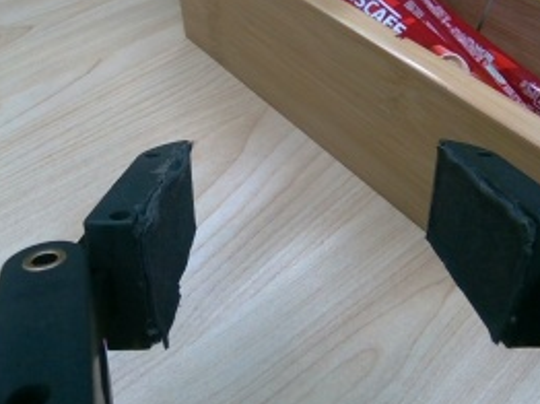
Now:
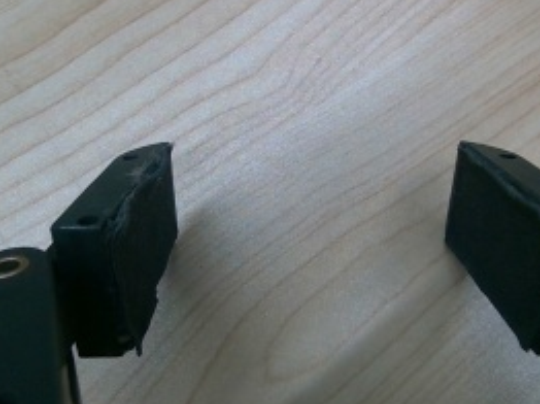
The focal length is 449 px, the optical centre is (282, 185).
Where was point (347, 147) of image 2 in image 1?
[208, 377]
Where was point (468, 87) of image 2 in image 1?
[296, 328]
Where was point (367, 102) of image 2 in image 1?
[226, 340]
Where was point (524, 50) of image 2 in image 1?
[336, 298]
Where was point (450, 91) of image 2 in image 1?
[283, 331]
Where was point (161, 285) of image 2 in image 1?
on the gripper
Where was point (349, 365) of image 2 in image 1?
out of view
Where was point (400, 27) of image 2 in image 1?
[255, 280]
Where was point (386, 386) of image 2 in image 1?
out of view
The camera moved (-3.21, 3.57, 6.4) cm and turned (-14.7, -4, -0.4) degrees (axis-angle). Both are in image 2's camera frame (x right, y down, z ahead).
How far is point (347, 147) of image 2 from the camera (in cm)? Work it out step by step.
In image 1: (208, 377)
Lens distortion: small
With the camera's turn undone = (208, 377) rotated by (14.7, 4, 0.4) degrees = (243, 250)
Parallax in x = 243 − 347 = -104 px
Pixels from centre = 243 − 282 = -39 px
Depth = (focal length × move right − pixels from centre × move ahead) / parallax = (449 × (-3.21) − (-39) × 6.4) / (-104) = (-1441.29 − (-249.6)) / (-104) = -1191.69 / (-104) = 11.5 cm
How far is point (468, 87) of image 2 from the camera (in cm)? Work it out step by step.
In image 1: (296, 328)
Lens distortion: small
With the camera's turn undone = (296, 328) rotated by (14.7, 4, 0.4) degrees = (326, 209)
Parallax in x = 326 − 468 = -142 px
Pixels from centre = 326 − 282 = 44 px
Depth = (focal length × move right − pixels from centre × move ahead) / parallax = (449 × (-3.21) − 44 × 6.4) / (-142) = (-1441.29 − 281.6) / (-142) = -1722.89 / (-142) = 12.1 cm
